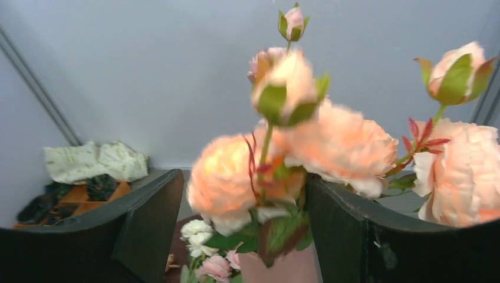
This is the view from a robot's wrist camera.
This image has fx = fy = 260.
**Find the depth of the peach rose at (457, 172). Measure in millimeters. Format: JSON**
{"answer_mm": 144}

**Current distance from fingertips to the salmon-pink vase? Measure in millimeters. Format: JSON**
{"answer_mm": 192}

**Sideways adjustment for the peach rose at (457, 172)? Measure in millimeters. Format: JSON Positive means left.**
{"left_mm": -123}

